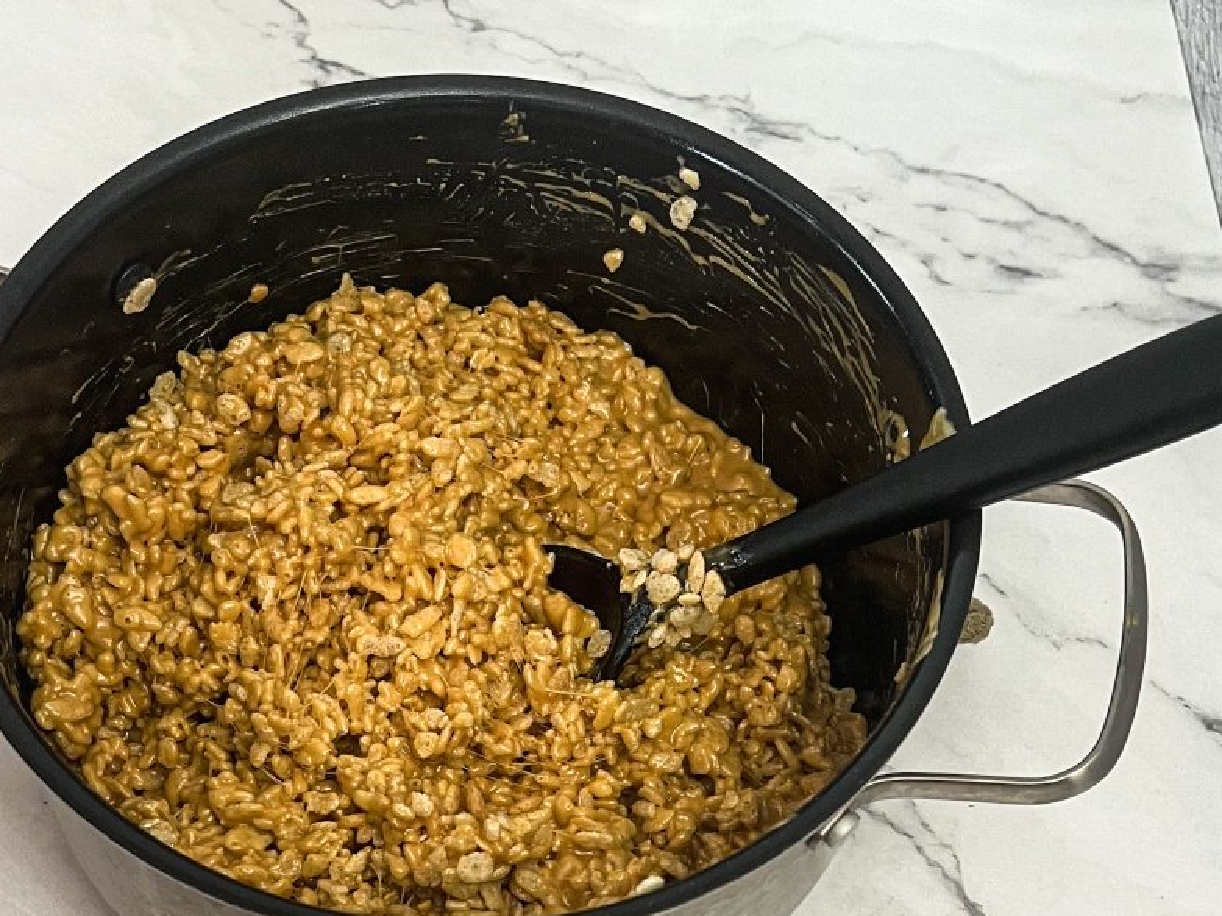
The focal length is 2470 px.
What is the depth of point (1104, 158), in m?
0.80
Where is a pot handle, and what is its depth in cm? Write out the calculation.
Pixel: (1110, 724)
Opposite edges: (835, 843), (1144, 556)
Size in pixels = √((1144 - 835)² + (843 - 556)²) = 422 px
Physical size ≈ 9.6 cm
Distance from the camera = focal length × physical size / size in pixels = 2470 × 9.6 / 422 = 56.2 cm
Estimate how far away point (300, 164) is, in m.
0.65
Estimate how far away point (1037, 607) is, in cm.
70.7
